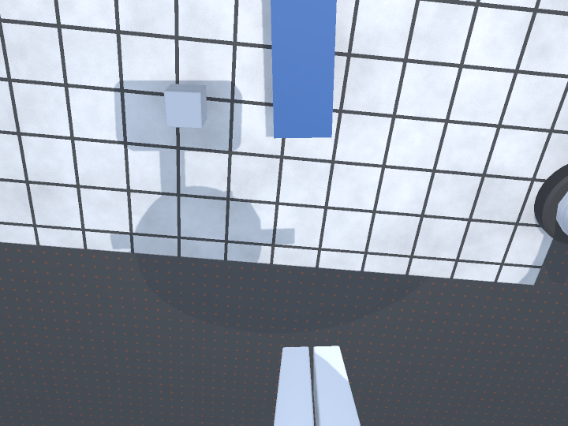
What lateral correction lines the TCP up with the block at [185, 106] (cm)? No need to be exact. Spell it out.
Answer: nine centimetres left
How far is the block at [303, 67] from where the fingertips are (cm)? No need to be exact. Spell it out.
Answer: thirty centimetres
How do I reposition the tool tip sideways and up or down so it's aimed at the point at [384, 12] (cm)? No need to be exact. Spell it out.
Answer: eight centimetres right and six centimetres up
Say how far the tool tip is from the point at [263, 182]. Answer in cm. No need to be exact. Spell it out.
Answer: thirty-seven centimetres
Still short of the block at [185, 106] after the jaws advance 76 centimetres straight ahead?
Answer: no
What forward distance along the tool axis separates the fingertips from the point at [384, 12] (cm)? No need to be exact. Spell it out.
Answer: thirty-six centimetres
Does the end effector have to travel left to line up with the point at [454, 87]?
Answer: no
